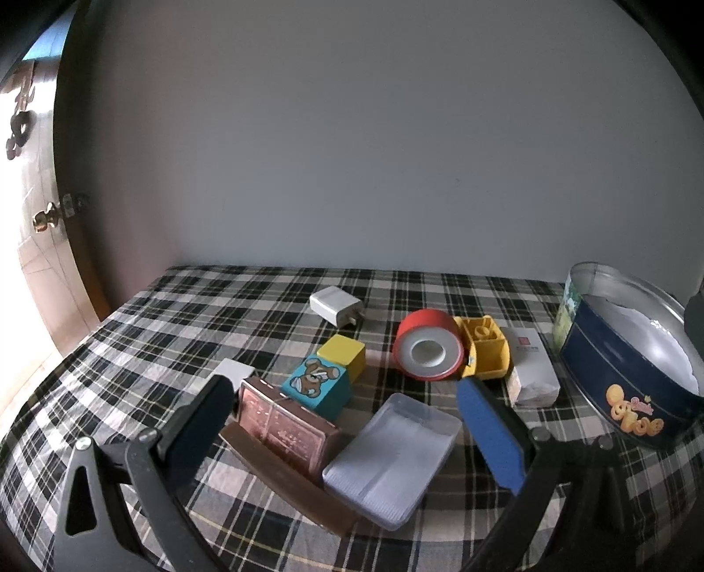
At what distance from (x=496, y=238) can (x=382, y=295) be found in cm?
19.0

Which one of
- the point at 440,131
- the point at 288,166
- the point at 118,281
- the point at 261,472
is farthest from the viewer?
the point at 118,281

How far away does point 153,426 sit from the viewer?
0.17 meters

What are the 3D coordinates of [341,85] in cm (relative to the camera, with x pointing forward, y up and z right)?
(27.0, 28.3, -0.4)

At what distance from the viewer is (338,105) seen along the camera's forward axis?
287 millimetres

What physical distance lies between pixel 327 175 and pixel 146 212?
0.39 meters

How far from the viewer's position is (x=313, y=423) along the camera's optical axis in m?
0.14

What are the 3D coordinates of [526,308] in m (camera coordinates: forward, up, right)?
(0.291, -0.009, 0.235)

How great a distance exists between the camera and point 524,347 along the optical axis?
0.20m

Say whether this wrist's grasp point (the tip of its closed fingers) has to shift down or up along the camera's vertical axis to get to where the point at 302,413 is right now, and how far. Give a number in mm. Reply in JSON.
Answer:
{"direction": "down", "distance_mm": 32}

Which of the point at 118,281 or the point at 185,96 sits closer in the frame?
the point at 185,96

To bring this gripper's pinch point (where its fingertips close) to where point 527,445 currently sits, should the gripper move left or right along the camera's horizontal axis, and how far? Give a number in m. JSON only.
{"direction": "right", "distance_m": 0.054}

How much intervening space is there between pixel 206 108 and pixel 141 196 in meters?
0.24

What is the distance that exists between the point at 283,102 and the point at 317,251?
232 mm

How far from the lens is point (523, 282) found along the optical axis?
34.9 centimetres

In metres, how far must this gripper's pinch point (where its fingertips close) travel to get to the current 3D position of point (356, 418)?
0.07

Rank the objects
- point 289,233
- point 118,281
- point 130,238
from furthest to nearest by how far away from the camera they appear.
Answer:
point 118,281, point 130,238, point 289,233

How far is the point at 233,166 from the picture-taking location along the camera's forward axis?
1.168 ft

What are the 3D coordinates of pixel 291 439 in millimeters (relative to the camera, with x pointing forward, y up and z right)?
(145, -83, -31)

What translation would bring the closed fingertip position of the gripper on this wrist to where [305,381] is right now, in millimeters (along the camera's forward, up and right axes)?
(45, -19, -26)

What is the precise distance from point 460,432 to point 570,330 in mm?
156

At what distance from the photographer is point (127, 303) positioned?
1.133ft

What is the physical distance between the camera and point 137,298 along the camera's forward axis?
0.36m

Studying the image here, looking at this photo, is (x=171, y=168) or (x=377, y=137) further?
(x=171, y=168)

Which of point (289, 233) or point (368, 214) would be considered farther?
point (289, 233)

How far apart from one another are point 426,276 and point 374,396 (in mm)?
226

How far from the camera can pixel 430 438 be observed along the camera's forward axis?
0.15 meters
